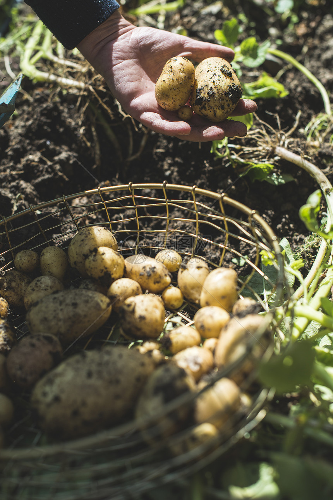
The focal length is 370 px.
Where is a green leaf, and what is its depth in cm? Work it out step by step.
Pixel: (288, 368)
Edge pixels: (265, 385), (313, 350)
Apparent size = √((313 − 265)² + (385 − 350)²) = 59 px
Actual size ≈ 5.0 cm
Distance = focal length × actual size / apparent size = 370 × 5.0 / 59 = 31.4 cm
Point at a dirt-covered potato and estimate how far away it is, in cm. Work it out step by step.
Pixel: (91, 390)
Edge pixels: (39, 418), (151, 359)
Apparent size = √((151 − 39)² + (418 − 359)²) = 127 px
Actual size ≈ 12.0 cm
Distance = focal length × actual size / apparent size = 370 × 12.0 / 127 = 35.0 cm
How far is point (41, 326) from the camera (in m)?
0.420
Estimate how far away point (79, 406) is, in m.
0.341
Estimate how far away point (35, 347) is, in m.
0.386
